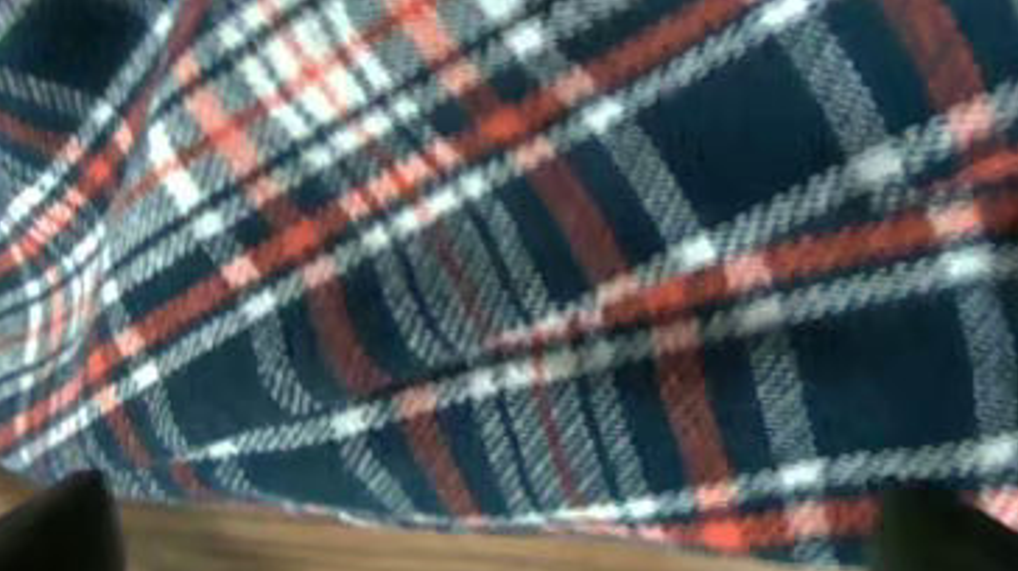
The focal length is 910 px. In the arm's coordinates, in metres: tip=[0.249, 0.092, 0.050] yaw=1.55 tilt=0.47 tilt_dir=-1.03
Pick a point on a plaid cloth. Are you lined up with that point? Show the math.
Plaid cloth: pixel (647, 113)
Spot straight below the gripper: (641, 262)
Offset right in the picture ≈ -0.002 m
Offset up in the picture ≈ 0.022 m
Picture right, in the arm's axes = (cos(yaw), sin(yaw)) = (cos(1.55), sin(1.55)) = (0.021, 1.000)
Picture up, in the arm's axes = (-sin(yaw), cos(yaw)) = (-1.000, 0.021)
Move = offset right · picture right + offset up · picture up = -0.002 · (0.021, 1.000) + 0.022 · (-1.000, 0.021) = (-0.022, -0.002) m
Target = tip + move = (0.249, 0.092) + (-0.022, -0.002) = (0.227, 0.090) m
Length of the move = √((-0.022)² + (-0.002)²) = 0.022 m
Lined up (within 0.02 m)? 0.022 ≥ 0.02, so no
